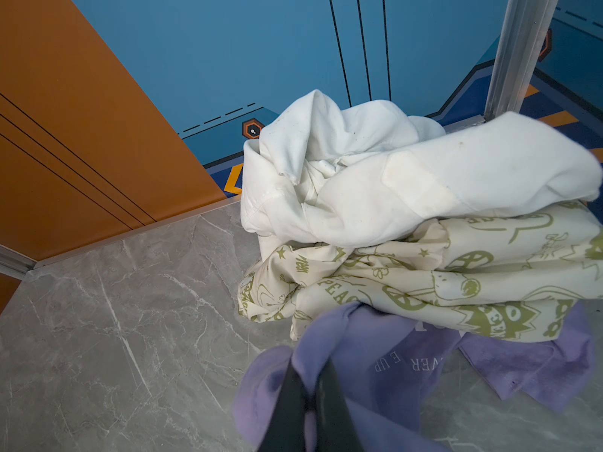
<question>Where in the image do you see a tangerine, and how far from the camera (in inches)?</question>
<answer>I can't spot any tangerine.</answer>
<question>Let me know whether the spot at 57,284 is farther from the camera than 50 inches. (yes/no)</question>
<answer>No</answer>
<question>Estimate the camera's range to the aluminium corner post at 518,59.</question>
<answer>15.0 inches</answer>
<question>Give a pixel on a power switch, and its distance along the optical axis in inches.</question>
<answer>I can't answer that: there isn't a power switch in the photo.</answer>
